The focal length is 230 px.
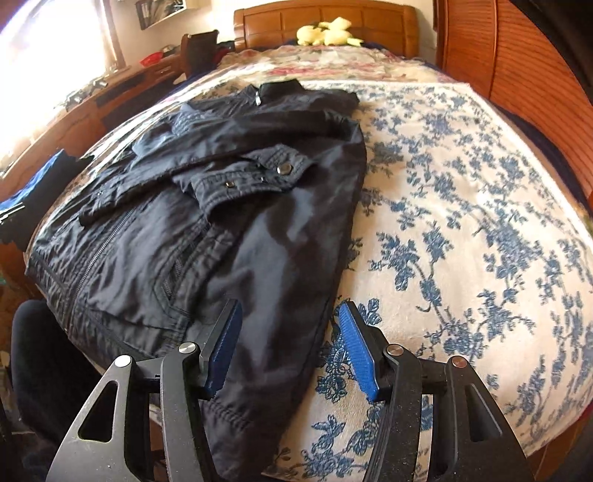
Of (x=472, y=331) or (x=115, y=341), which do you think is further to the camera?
(x=115, y=341)

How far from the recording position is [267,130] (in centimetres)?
27.2

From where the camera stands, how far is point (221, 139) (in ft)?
0.90

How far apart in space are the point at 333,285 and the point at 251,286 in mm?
56

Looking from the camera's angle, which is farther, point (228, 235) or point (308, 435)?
point (228, 235)

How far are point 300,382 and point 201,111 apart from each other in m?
0.62

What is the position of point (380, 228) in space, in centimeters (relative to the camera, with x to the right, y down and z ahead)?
(8.1, -1.6, 19.5)

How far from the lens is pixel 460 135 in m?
0.31

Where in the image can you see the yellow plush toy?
[326, 33]

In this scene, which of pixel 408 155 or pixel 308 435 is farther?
pixel 408 155

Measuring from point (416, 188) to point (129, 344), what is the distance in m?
0.33

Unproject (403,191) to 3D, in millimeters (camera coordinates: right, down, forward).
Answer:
(130, -62, 235)

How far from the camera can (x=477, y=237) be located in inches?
6.64

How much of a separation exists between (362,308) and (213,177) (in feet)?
0.62

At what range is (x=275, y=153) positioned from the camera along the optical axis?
10.17 inches

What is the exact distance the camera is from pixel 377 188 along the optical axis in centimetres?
24.0

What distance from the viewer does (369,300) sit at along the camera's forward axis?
0.485 ft

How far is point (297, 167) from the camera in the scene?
240 mm
